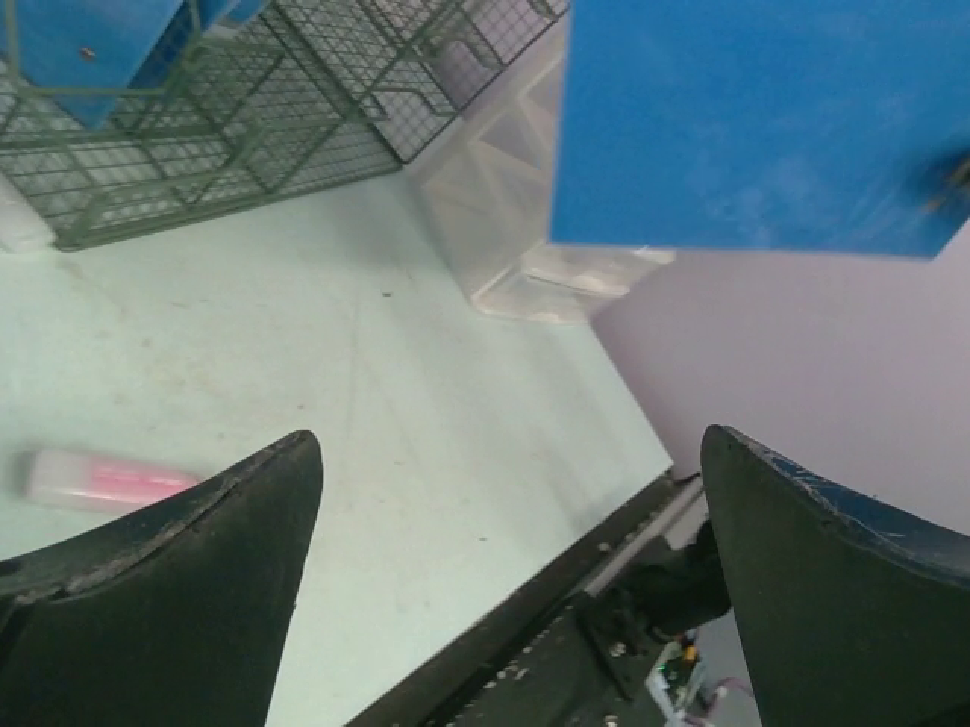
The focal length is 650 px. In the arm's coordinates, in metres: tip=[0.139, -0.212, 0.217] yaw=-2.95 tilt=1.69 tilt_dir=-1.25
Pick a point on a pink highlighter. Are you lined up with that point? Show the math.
Pink highlighter: pixel (75, 480)
Where the gripper would land if lowered vertically: (103, 711)
Offset right in the picture ≈ -0.053 m
Offset up in the picture ≈ 0.073 m
Picture right, in the arm's axes = (cos(yaw), sin(yaw)) = (cos(-2.95), sin(-2.95)) = (-0.982, -0.190)
Picture up, in the arm's axes = (-sin(yaw), cos(yaw)) = (0.190, -0.982)
Move = offset right * picture right + offset up * picture up = -0.053 * (-0.982, -0.190) + 0.073 * (0.190, -0.982) = (0.066, -0.062) m
Target = tip + move = (0.139, -0.212) + (0.066, -0.062) = (0.205, -0.274) m
Distance to move = sqrt(0.066^2 + (-0.062)^2) = 0.091 m
Lined up (within 0.02 m)? 0.091 >= 0.02, so no
